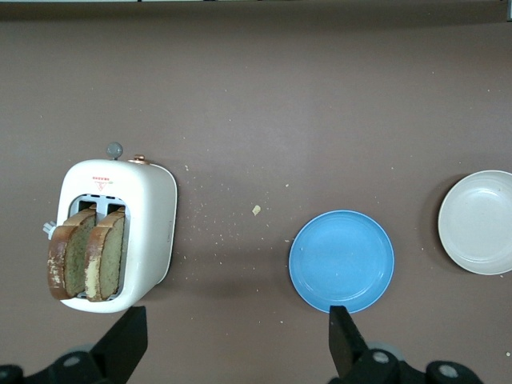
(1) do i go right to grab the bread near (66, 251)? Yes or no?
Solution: No.
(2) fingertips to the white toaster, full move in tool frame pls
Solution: 16.0 cm to the left; 5.1 cm up; 28.2 cm forward.
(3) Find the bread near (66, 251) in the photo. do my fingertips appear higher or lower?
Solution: Lower.
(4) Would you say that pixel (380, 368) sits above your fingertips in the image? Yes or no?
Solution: No.
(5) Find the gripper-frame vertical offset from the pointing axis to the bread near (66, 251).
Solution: 2.4 cm down.
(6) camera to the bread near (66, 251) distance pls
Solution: 37.4 cm.
